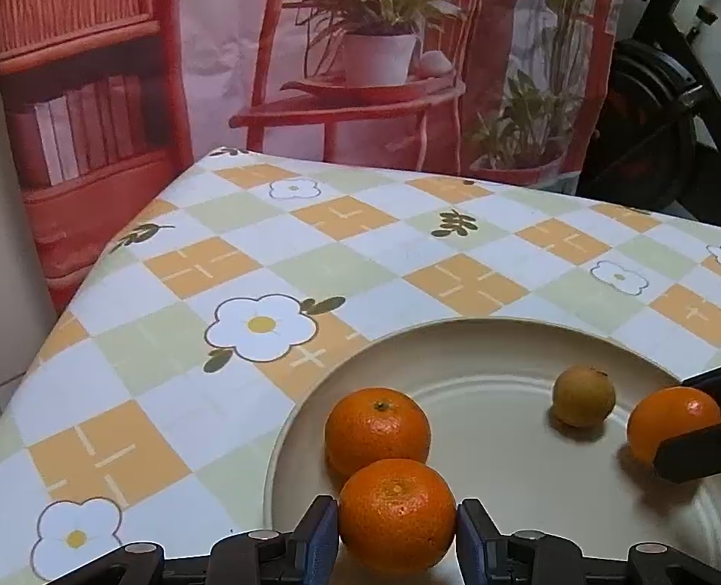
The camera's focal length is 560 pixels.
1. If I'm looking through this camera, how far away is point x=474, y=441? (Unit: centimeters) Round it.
22 centimeters
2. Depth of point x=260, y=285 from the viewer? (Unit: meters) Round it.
0.32 meters
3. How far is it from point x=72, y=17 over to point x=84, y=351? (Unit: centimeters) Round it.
44 centimeters
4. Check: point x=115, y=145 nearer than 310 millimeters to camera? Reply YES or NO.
NO
